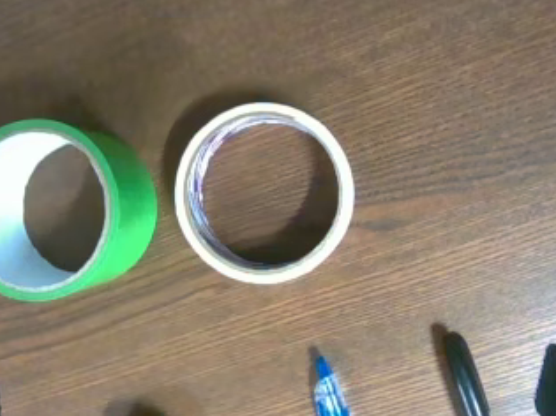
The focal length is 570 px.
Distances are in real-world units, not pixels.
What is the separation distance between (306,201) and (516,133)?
11.4cm

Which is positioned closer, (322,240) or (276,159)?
(322,240)

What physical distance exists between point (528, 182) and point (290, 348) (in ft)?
0.494

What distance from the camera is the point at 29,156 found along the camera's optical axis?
31.6 cm

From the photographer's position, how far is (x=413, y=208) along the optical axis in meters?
0.301

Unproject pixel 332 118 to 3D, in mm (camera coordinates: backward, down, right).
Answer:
(-307, -48, 29)

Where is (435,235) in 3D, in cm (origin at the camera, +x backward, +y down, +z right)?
(-29.9, 1.4, 8.1)

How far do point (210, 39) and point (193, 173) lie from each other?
80mm

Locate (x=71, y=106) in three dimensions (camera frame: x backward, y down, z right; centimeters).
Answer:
(-32.9, -5.9, -12.1)

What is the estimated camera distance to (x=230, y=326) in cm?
31.7

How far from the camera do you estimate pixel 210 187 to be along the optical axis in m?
0.317

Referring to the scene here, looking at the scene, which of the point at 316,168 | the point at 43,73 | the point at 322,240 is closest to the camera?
the point at 322,240

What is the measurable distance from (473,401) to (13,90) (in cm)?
30.6

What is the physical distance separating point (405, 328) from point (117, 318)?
0.518 ft

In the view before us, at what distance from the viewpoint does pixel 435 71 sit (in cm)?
29.8

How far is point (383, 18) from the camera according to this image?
30.1 cm

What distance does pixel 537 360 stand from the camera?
29.3 cm

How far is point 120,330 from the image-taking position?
0.327 metres

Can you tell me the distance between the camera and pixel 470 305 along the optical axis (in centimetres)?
29.7

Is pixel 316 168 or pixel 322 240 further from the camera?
pixel 316 168

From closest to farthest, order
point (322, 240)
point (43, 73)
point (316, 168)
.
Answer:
point (322, 240), point (316, 168), point (43, 73)

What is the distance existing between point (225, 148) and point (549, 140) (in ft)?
0.556

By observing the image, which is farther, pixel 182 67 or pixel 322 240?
pixel 182 67
